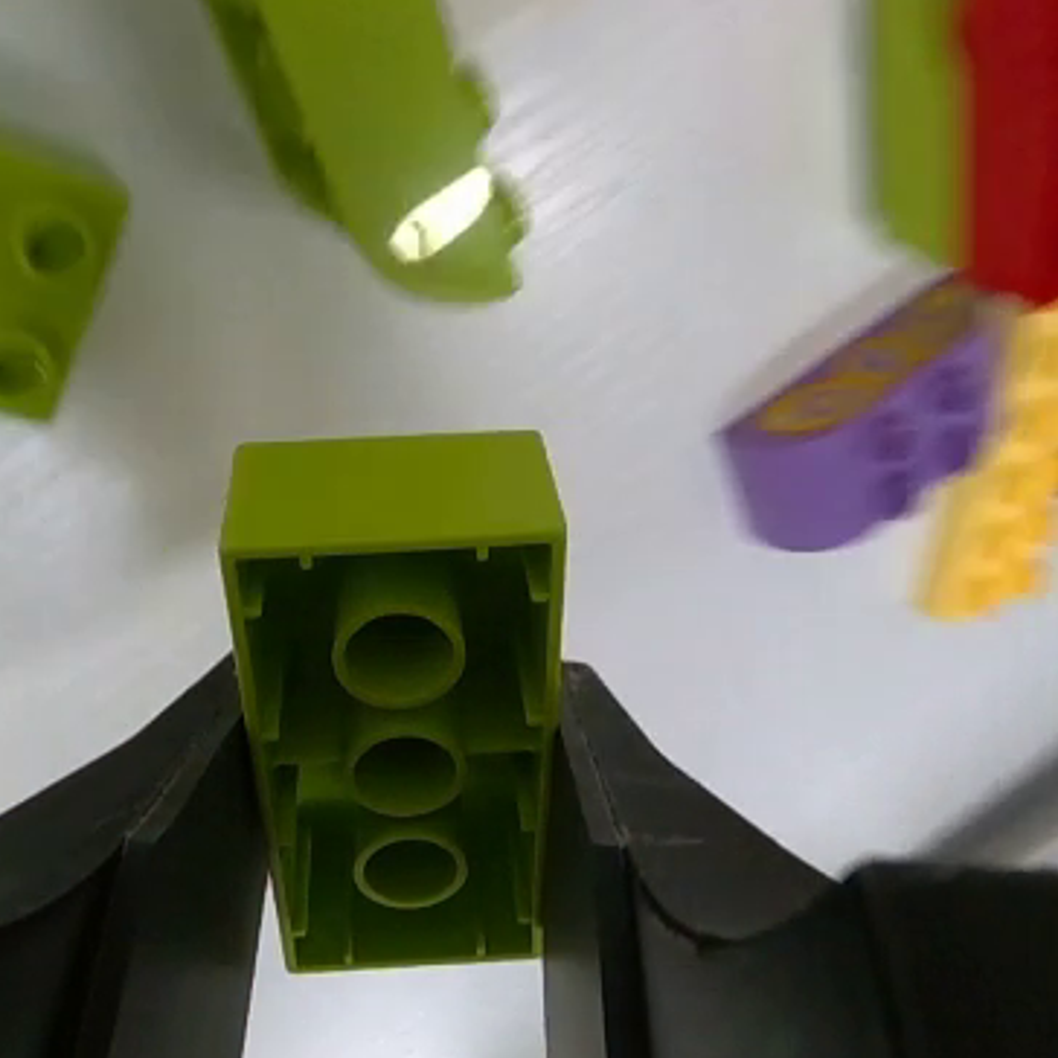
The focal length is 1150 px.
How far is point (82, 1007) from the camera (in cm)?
7.0
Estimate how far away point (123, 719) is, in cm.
20.1
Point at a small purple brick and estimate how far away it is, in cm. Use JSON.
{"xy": [838, 457], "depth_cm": 21.9}
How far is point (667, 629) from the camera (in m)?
0.252
